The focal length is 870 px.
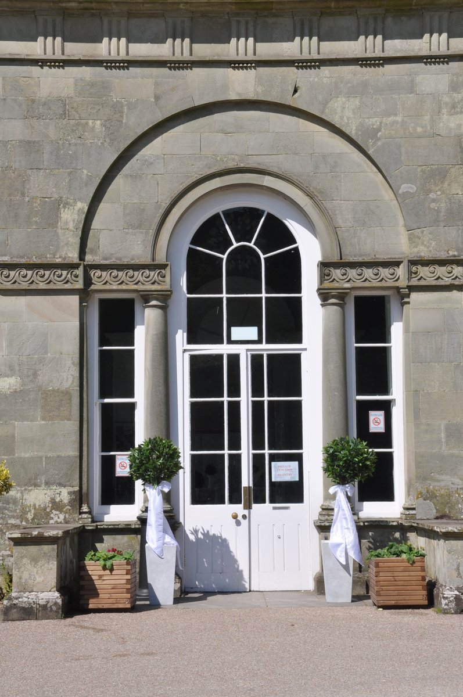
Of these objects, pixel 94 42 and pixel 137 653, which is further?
pixel 94 42

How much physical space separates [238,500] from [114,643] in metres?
3.11

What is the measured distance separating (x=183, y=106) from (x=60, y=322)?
3.16m

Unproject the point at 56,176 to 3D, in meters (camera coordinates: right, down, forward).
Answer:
(-2.20, -2.15, 10.95)

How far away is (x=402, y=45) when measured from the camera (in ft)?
36.7

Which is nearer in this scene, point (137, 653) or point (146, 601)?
point (137, 653)

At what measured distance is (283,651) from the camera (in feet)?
25.2

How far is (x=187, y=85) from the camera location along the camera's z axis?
11.1 meters

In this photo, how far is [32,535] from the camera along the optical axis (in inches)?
363

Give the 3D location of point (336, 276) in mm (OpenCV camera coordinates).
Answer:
(1312, -907, 10938)

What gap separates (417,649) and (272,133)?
6.52 metres

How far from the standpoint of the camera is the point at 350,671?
22.9 ft

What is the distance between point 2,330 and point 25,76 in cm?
323

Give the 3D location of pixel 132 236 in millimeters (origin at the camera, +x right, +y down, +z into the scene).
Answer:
(-1252, -1410, 10992)

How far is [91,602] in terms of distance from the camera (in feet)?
31.4

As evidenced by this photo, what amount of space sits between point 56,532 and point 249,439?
2.74 m

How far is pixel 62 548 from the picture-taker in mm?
9555

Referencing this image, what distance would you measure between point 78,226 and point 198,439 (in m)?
3.07

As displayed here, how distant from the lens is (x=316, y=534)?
10.8 metres

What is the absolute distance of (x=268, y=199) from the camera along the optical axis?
36.9 feet
